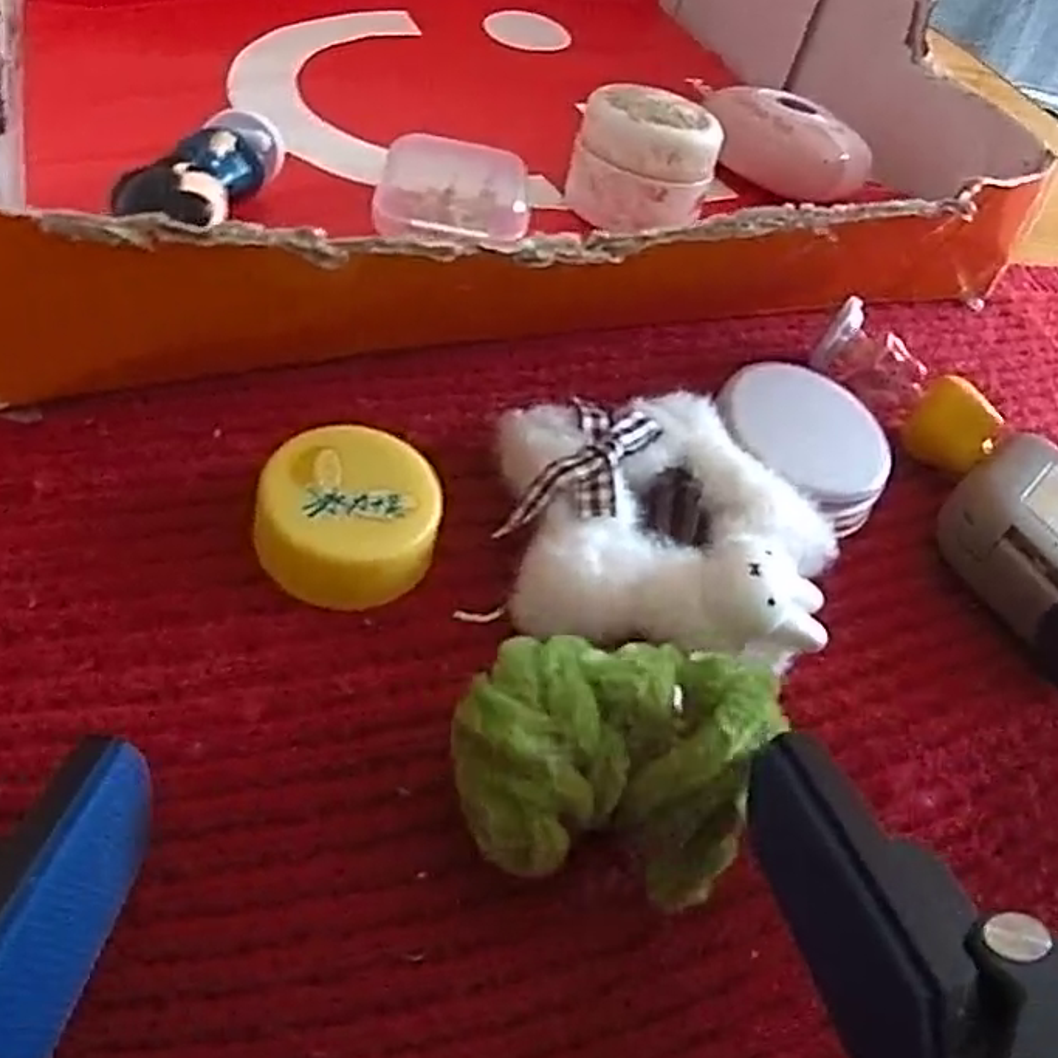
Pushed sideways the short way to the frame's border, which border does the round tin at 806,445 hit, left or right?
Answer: Right
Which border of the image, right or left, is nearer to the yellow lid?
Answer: Left
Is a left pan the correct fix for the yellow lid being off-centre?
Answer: Yes
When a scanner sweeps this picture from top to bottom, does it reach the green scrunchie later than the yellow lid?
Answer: Yes
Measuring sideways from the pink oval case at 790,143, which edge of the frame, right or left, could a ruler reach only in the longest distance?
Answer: Left
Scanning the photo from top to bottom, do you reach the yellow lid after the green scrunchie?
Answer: No
